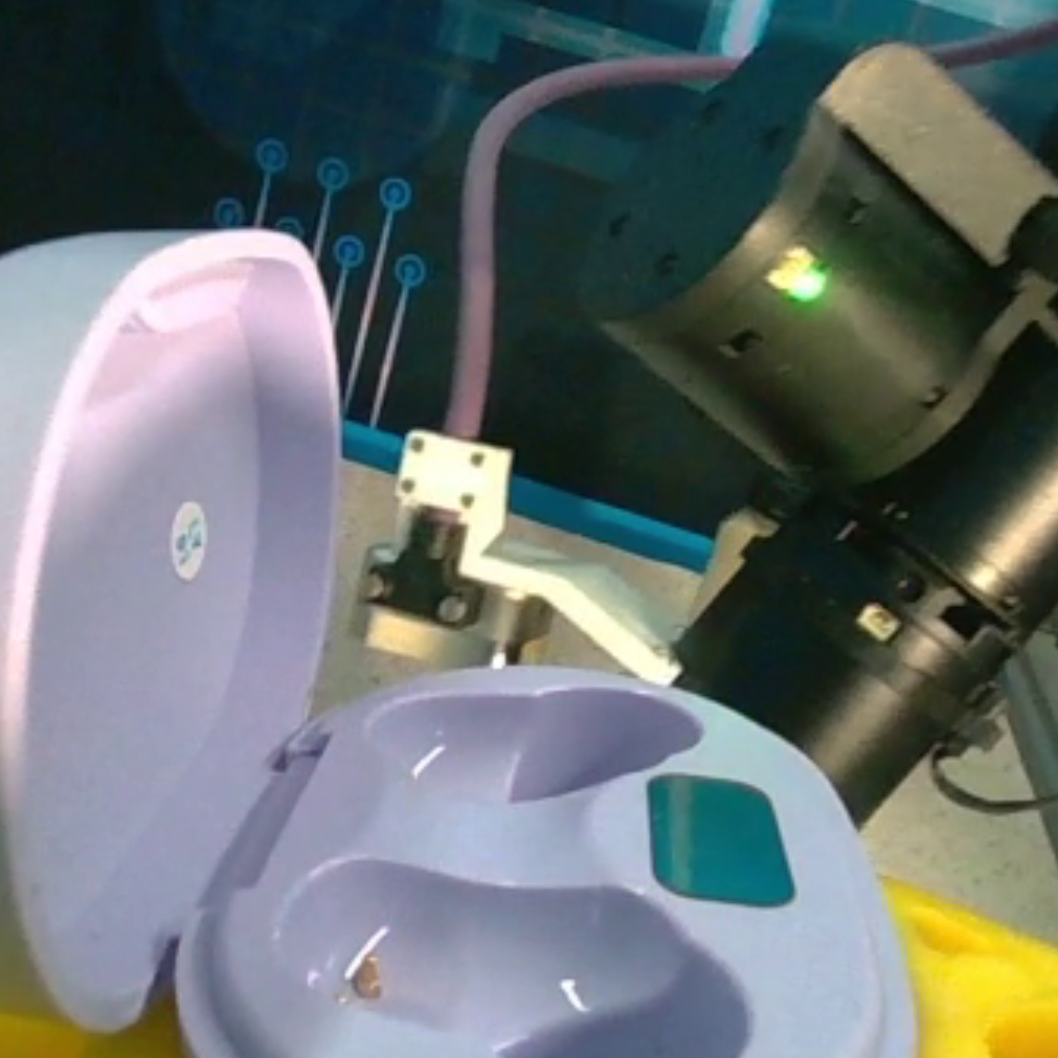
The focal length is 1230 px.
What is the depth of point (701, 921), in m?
0.065
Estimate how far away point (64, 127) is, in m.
0.696
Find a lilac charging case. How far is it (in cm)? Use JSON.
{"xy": [525, 949], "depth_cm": 6.4}
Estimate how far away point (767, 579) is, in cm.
26.2
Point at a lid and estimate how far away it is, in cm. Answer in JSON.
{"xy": [86, 557], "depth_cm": 6.4}
